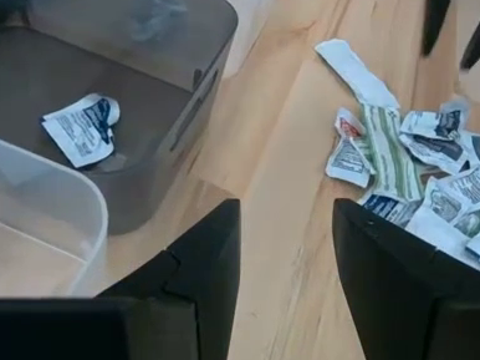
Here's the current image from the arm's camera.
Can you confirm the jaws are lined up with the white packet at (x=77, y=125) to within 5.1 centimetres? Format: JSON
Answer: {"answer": false}
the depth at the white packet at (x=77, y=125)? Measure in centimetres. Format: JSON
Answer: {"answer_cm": 25.0}
